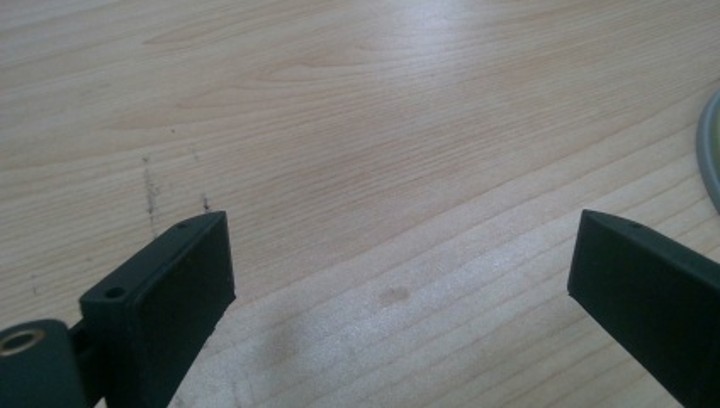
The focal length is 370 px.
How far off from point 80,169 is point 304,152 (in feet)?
0.318

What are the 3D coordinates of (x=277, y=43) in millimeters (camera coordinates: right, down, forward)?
(-44, -85, 195)

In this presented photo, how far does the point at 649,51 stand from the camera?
186mm

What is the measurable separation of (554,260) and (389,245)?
6.0cm

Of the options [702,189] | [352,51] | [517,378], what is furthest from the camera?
[352,51]

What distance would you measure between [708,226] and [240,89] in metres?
0.205

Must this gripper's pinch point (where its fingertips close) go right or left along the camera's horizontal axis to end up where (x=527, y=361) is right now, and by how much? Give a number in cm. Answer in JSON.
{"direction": "right", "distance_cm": 4.4}

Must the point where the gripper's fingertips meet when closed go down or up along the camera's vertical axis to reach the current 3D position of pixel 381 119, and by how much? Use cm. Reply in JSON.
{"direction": "up", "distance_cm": 4.6}

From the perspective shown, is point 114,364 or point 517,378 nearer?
point 114,364

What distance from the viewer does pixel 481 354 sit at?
11.8 centimetres

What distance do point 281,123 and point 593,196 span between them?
135 millimetres

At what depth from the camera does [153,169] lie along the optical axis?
0.515 feet

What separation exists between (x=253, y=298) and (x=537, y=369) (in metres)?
0.096

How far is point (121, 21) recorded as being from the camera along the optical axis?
0.208m

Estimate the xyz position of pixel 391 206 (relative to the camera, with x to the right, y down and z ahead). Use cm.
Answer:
(1.2, 0.1, 14.5)

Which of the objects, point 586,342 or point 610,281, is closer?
point 610,281

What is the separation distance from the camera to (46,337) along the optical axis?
2.19 inches

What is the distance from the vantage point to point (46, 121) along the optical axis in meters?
0.171

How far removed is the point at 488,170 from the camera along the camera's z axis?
153 millimetres

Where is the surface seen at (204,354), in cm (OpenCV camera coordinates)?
(-5.1, 4.9, 12.0)

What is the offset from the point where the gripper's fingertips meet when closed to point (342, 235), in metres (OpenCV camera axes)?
(-0.016, 0.004, 0.026)

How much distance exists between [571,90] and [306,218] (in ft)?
0.453

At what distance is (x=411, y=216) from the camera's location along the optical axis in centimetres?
14.3

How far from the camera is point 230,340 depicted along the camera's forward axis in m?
0.122

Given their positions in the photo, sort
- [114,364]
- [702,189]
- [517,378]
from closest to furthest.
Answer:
[114,364] → [517,378] → [702,189]

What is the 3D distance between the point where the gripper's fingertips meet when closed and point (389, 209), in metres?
0.032

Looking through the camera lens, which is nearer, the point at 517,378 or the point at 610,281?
the point at 610,281
